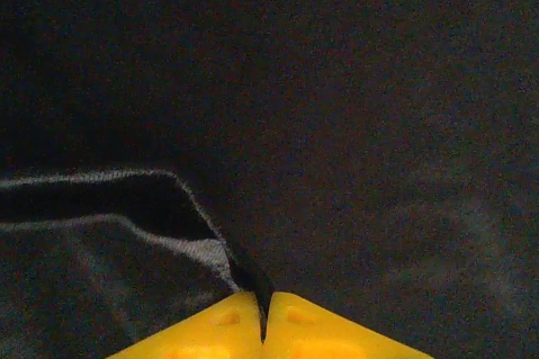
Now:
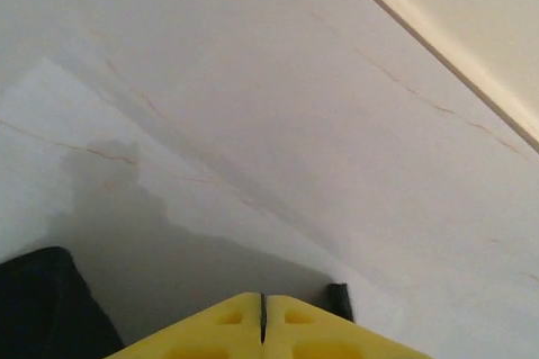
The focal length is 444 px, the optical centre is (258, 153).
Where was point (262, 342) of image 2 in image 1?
on the gripper
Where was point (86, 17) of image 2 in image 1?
out of view
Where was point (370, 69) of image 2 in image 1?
out of view
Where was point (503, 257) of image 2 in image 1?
out of view
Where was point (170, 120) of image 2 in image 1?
out of view
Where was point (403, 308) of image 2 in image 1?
out of view
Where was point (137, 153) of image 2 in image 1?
out of view
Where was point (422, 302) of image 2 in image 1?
out of view
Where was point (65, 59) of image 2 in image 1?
out of view
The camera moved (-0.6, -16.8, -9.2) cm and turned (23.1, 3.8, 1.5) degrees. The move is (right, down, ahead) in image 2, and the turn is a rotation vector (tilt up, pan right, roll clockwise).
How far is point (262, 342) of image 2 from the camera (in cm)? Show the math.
In image 1: it moves with the camera, so can't triangulate
Depth ≈ 7.0 cm
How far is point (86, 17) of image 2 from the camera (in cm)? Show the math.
In image 1: out of view, so can't triangulate
Depth ≈ 20.1 cm
